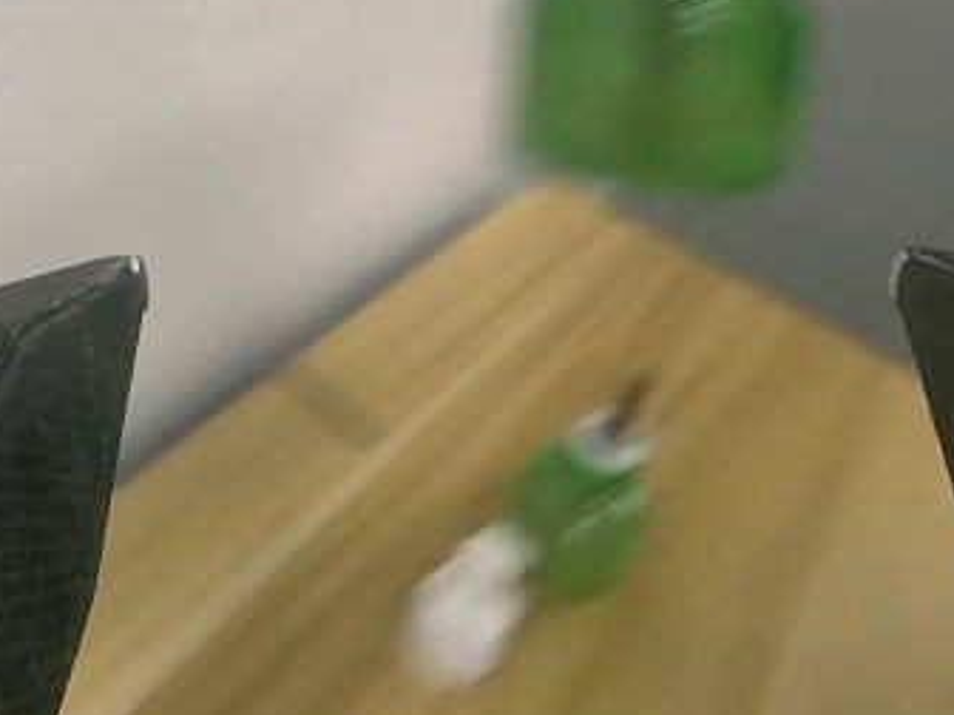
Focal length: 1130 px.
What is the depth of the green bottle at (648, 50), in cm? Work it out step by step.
True size ≈ 3.7 cm
Edge pixels: (524, 42), (802, 62)
Apparent size = √((802 - 524)² + (62 - 42)²) = 279 px
Depth = focal length × true size / apparent size = 1130 × 3.7 / 279 = 15.0 cm
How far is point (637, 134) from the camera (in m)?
0.150
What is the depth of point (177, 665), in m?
0.296
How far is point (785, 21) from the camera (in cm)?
14.5
